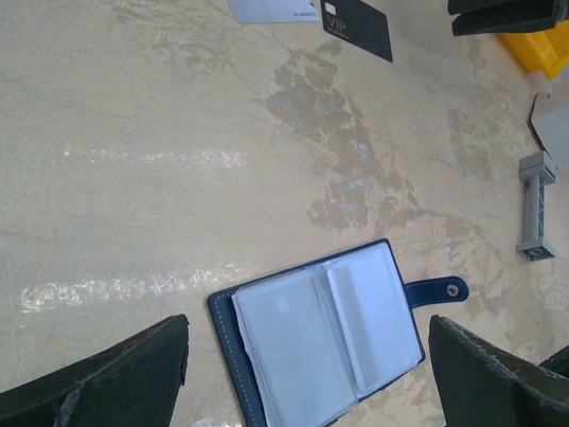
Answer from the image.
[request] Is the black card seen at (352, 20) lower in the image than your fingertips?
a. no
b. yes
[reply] a.
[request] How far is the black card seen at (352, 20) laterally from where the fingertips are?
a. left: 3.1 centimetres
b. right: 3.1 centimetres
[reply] b.
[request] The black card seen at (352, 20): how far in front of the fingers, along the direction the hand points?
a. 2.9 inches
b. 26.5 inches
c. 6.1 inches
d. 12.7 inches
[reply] d.
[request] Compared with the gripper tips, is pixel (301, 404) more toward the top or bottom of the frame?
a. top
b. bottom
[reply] b.
